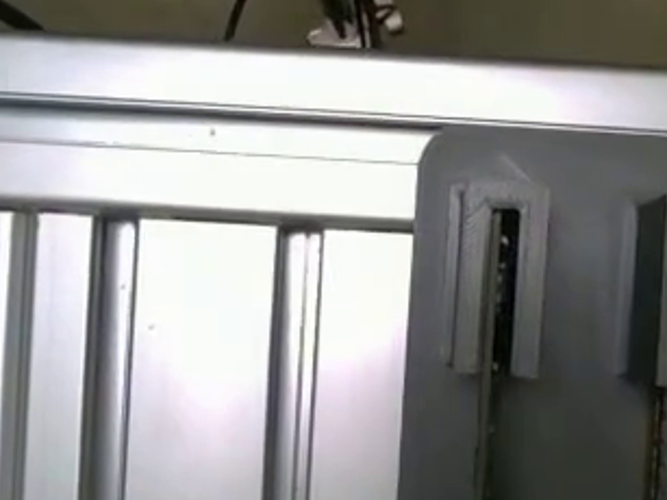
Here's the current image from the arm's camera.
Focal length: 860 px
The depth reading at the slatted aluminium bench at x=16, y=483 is 191mm.
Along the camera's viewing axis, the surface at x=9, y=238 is 195mm out.
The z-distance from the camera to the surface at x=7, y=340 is 193mm.
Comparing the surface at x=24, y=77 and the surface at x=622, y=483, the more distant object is the surface at x=24, y=77.
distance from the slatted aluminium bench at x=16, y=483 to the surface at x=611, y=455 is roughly 128mm
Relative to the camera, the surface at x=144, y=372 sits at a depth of 189mm.
